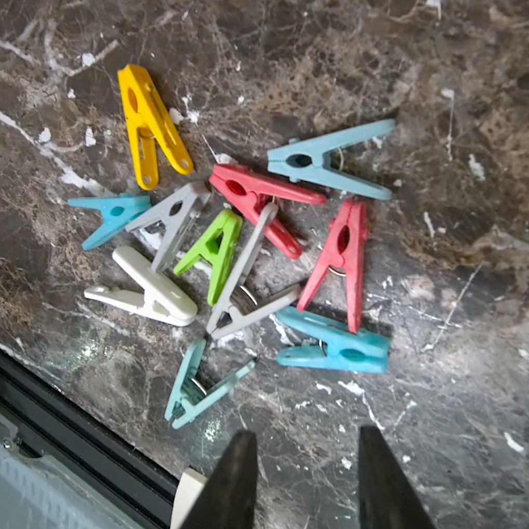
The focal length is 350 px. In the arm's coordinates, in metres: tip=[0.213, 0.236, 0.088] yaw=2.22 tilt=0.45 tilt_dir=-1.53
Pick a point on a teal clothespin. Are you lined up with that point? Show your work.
Teal clothespin: at (354, 353)
Spot straight below the gripper: (364, 337)
Gap right in the image ≈ -0.005 m
Gap up in the image ≈ -0.010 m
Image right, in the arm's axes = (cos(yaw), sin(yaw)) = (cos(2.22), sin(2.22)) = (-0.605, 0.797)
Image up, in the arm's axes = (-sin(yaw), cos(yaw)) = (-0.797, -0.605)
Move = gap right * image right + gap up * image up = -0.005 * (-0.605, 0.797) + (-0.010) * (-0.797, -0.605) = (0.011, 0.002) m
New position = tip + move = (0.213, 0.236) + (0.011, 0.002) = (0.224, 0.238) m
Length of the move = sqrt(0.011^2 + 0.002^2) = 0.011 m
Lined up (within 0.02 m)? 0.011 < 0.02, so yes
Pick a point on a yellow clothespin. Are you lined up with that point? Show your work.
Yellow clothespin: at (149, 124)
Spot straight below the gripper: (364, 337)
Gap right in the image ≈ -0.111 m
Gap up in the image ≈ 0.089 m
Image right, in the arm's axes = (cos(yaw), sin(yaw)) = (cos(2.22), sin(2.22)) = (-0.605, 0.797)
Image up, in the arm's axes = (-sin(yaw), cos(yaw)) = (-0.797, -0.605)
Move = gap right * image right + gap up * image up = -0.111 * (-0.605, 0.797) + 0.089 * (-0.797, -0.605) = (-0.004, -0.142) m
New position = tip + move = (0.213, 0.236) + (-0.004, -0.142) = (0.209, 0.094) m
Length of the move = sqrt((-0.004)^2 + (-0.142)^2) = 0.142 m
Lined up (within 0.02 m)? 0.142 >= 0.02, so no
